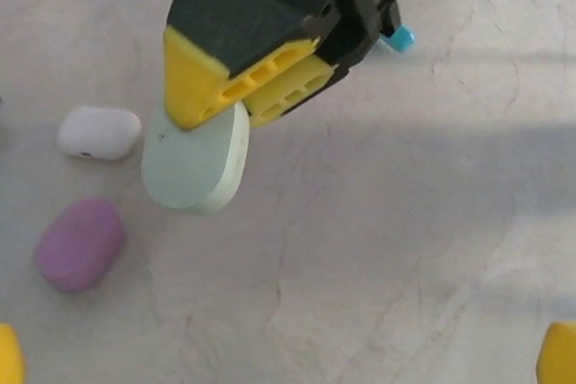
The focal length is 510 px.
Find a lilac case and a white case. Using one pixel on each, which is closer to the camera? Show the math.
Lilac case: pixel (81, 244), depth ~ 30.6 cm
White case: pixel (100, 133), depth ~ 38.1 cm
Depths: 30.6 < 38.1
Closer: lilac case
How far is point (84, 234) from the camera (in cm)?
31.0
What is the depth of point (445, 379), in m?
0.265
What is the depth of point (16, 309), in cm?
30.9
